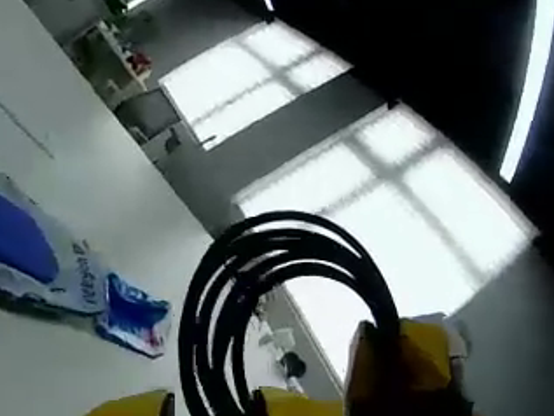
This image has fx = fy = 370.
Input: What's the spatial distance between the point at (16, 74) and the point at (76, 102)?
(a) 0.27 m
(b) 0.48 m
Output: (a)
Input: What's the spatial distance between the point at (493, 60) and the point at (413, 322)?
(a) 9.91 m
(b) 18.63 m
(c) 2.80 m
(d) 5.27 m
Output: (c)
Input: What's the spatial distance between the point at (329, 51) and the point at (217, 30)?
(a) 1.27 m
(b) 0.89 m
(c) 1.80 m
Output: (c)
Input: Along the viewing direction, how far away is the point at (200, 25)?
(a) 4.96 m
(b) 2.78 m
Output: (a)
